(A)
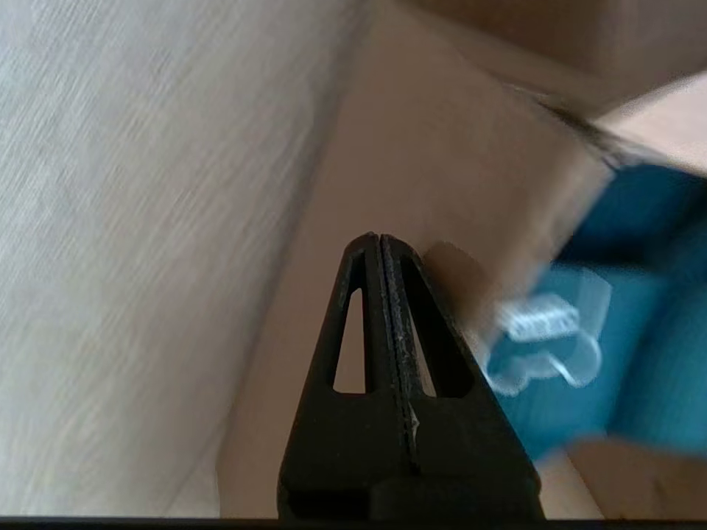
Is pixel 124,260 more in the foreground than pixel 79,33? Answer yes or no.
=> No
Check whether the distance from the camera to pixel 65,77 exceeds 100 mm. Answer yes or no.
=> Yes
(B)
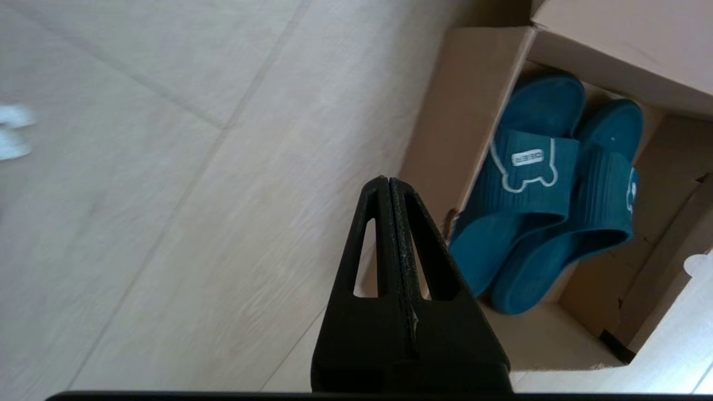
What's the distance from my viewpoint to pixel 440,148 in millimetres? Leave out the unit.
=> 289
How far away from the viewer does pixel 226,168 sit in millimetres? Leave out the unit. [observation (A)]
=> 304
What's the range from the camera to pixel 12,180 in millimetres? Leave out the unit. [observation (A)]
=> 256
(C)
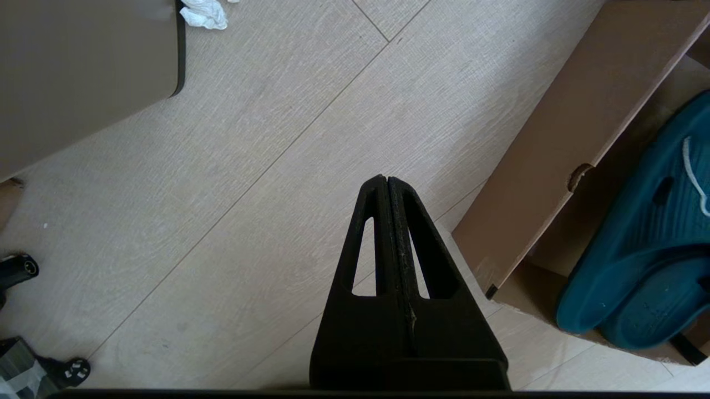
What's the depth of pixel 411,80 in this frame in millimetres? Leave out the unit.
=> 426
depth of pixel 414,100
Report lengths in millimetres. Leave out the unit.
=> 438
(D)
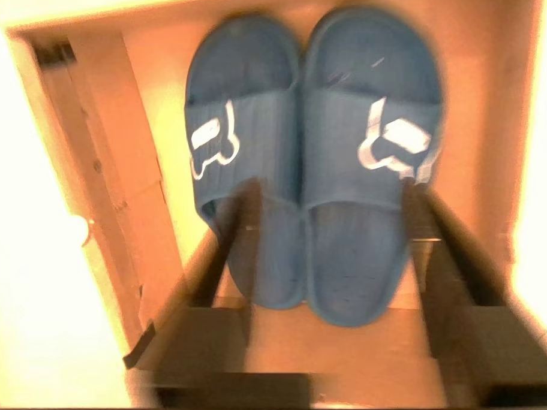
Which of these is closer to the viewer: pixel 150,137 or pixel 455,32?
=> pixel 455,32
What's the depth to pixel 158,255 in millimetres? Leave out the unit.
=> 456
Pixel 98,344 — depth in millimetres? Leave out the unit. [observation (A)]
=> 314
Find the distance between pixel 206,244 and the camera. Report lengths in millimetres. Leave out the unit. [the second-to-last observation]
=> 505
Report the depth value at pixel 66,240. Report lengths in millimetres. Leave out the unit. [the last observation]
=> 557
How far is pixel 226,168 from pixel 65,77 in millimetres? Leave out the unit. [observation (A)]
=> 98
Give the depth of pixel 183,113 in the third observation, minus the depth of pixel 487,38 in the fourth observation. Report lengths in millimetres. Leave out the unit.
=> 97
